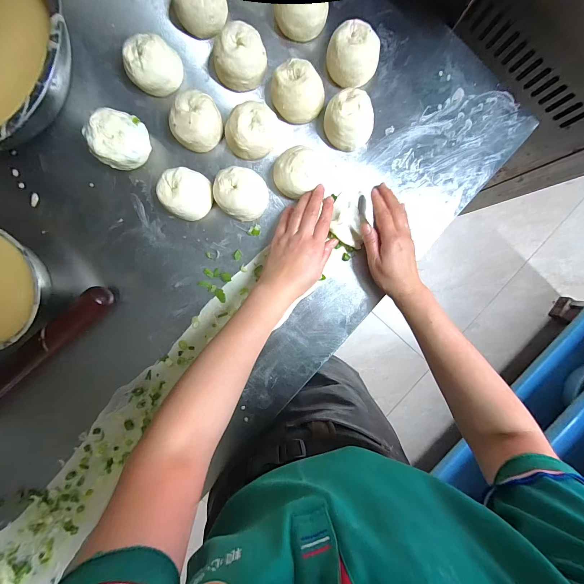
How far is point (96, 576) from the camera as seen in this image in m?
0.186

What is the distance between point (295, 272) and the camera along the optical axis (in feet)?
1.231

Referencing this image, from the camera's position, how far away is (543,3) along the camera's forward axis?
42.9cm

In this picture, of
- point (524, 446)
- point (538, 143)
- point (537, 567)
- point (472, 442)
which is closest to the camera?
point (537, 567)

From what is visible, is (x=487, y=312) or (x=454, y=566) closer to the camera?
(x=454, y=566)

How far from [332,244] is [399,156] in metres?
0.184

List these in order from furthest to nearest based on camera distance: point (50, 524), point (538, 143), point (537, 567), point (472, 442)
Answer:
point (538, 143) → point (50, 524) → point (472, 442) → point (537, 567)

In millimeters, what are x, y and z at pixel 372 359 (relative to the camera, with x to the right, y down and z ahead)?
(387, 323, 1354)

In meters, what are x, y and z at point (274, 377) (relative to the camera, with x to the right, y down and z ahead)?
(-0.028, 0.138, 0.457)

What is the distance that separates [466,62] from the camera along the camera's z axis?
44.1 cm

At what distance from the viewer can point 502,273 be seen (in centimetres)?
137.0

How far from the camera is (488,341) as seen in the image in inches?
54.22

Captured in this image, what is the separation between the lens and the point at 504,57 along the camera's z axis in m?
0.504

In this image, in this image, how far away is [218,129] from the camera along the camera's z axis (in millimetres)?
400

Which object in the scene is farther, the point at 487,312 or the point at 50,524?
the point at 487,312

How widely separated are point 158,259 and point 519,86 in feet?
2.347

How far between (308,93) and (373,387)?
1.304 meters

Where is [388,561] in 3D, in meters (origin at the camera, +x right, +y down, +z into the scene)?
(0.059, 0.166, 0.173)

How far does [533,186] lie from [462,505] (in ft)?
2.470

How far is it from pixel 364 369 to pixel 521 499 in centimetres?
116.3

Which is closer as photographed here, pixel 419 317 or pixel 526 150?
pixel 419 317

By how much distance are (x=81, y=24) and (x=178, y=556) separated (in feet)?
2.187

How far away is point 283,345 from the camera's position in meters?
0.453
